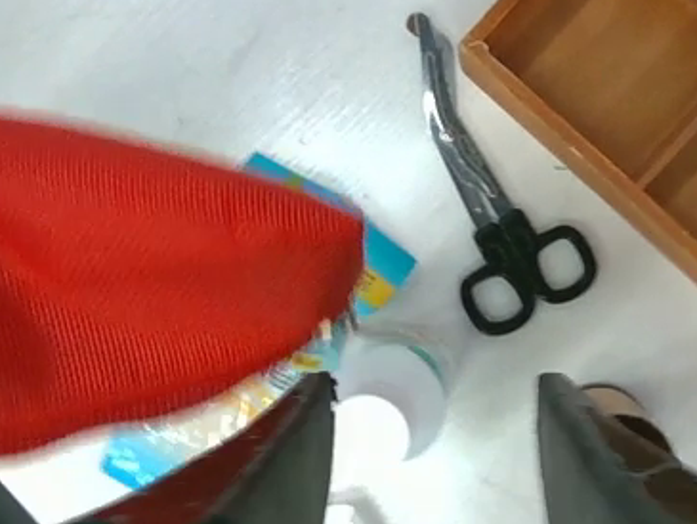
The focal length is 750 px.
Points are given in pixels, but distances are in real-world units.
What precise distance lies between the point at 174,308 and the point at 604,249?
229mm

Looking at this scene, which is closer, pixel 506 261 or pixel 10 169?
pixel 10 169

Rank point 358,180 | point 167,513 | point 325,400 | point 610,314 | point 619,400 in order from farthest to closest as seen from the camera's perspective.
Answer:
1. point 358,180
2. point 610,314
3. point 619,400
4. point 325,400
5. point 167,513

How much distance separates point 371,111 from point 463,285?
89mm

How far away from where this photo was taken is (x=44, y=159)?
14.4 cm

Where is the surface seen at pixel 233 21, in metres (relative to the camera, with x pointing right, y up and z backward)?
(-0.051, 0.109, -0.356)

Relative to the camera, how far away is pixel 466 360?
0.338m

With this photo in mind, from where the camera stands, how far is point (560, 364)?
12.96 inches

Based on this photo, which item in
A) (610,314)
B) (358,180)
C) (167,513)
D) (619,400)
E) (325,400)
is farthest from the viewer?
(358,180)

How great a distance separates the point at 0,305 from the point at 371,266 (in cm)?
19.8

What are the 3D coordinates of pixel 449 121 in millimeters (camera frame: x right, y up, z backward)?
(46, 62, -333)

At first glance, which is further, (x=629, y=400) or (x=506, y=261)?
(x=506, y=261)

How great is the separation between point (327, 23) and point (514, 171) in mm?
108

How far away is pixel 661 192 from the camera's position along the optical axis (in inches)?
12.36

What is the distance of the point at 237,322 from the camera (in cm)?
14.9

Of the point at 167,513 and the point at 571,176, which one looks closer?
the point at 167,513

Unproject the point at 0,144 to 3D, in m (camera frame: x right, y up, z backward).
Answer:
(-0.062, 0.021, -0.145)

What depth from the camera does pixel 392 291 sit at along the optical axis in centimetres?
33.5

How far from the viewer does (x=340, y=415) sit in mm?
250

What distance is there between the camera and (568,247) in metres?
0.327

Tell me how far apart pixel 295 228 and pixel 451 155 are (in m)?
0.203

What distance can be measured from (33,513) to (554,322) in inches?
10.79

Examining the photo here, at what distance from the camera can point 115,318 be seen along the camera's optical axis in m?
0.150
